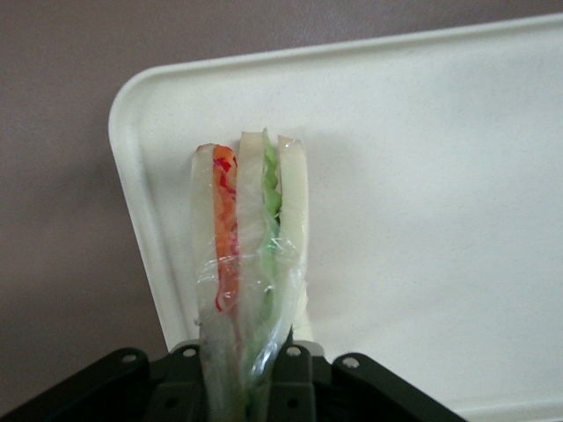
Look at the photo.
> the depth at the sandwich seen at x=251, y=237?
12.8 centimetres
> Estimate how far from the lens the surface at x=528, y=81 is.
18.7 centimetres
> What is the depth value of the surface at x=17, y=91?
18.1 centimetres
> The sandwich seen at x=251, y=237 and the surface at x=378, y=360: distance?
16.5 centimetres
